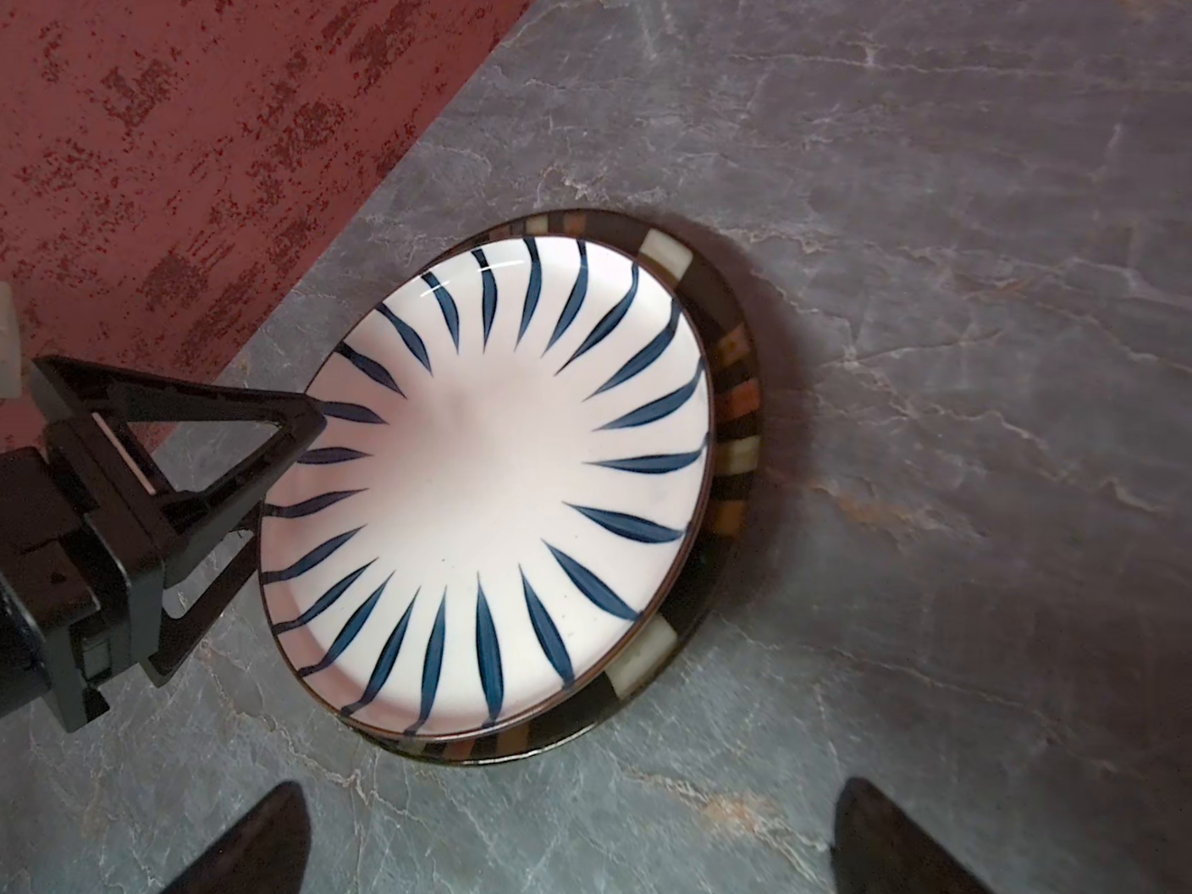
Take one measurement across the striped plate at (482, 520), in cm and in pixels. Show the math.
Physical span ≈ 19.9 cm
Edges: (400, 739), (585, 237)
Span in pixels = √((585 − 400)² + (739 − 237)²) = 535 px
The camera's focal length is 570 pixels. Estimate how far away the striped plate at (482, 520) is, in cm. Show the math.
Depth = focal length × physical span / span in pixels = 570 × 19.9 / 535 = 21.2 cm
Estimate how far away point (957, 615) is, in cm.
16.9
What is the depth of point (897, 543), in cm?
18.2
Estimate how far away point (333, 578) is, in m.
0.240
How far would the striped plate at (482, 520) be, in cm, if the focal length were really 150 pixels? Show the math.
Depth = focal length × physical span / span in pixels = 150 × 19.9 / 535 = 5.6 cm
